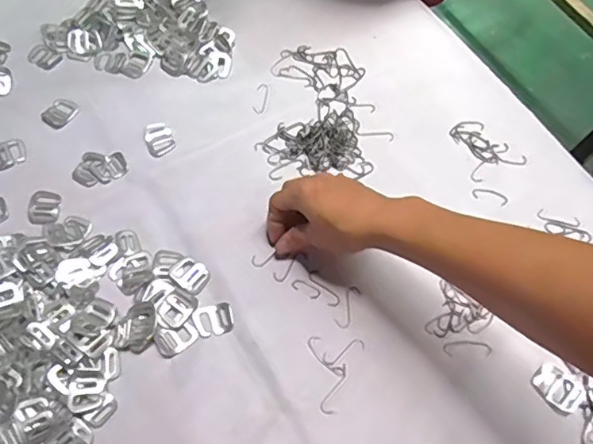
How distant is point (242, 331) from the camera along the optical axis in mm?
478

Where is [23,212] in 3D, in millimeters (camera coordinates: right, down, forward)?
(-252, -9, 518)

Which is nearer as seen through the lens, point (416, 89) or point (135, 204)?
point (135, 204)

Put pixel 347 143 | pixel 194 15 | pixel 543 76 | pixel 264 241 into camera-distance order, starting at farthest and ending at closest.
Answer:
pixel 543 76 > pixel 194 15 > pixel 347 143 > pixel 264 241

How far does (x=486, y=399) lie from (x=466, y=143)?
0.26 metres

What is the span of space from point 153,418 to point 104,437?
39mm

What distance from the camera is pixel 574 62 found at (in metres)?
1.87

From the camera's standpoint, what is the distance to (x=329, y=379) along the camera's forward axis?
18.25 inches

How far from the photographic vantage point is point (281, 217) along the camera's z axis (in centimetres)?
49.0

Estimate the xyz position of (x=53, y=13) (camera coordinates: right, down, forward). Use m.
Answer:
(-0.272, -0.233, 0.628)

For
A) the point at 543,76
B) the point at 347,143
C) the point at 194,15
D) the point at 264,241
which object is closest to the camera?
the point at 264,241

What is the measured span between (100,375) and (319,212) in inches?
8.61

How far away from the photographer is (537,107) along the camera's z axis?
74.43 inches

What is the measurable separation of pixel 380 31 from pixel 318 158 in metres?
0.20

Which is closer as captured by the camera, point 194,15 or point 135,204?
point 135,204

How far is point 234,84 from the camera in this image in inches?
23.59

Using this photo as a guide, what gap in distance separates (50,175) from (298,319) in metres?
0.28

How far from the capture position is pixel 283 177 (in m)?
0.55

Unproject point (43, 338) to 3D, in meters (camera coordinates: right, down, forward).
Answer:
(-0.203, 0.093, 0.450)

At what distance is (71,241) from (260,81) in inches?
10.09

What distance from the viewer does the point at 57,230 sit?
50.6 cm

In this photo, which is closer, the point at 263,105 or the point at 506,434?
the point at 506,434

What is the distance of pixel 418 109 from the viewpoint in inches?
23.49
